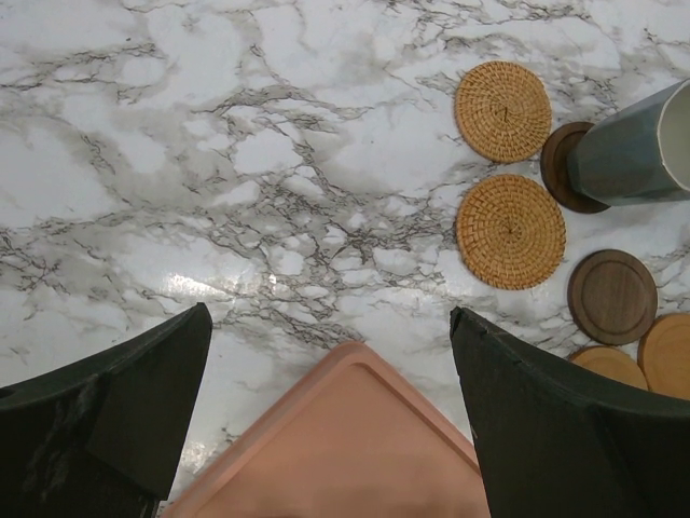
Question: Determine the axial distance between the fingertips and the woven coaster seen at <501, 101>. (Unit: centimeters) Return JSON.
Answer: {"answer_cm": 29.1}

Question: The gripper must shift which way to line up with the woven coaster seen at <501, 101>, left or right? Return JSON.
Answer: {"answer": "right"}

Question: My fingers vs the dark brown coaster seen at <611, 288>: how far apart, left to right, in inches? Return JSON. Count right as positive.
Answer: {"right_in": 10.0}

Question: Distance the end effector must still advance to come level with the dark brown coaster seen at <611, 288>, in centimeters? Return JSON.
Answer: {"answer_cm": 15.3}

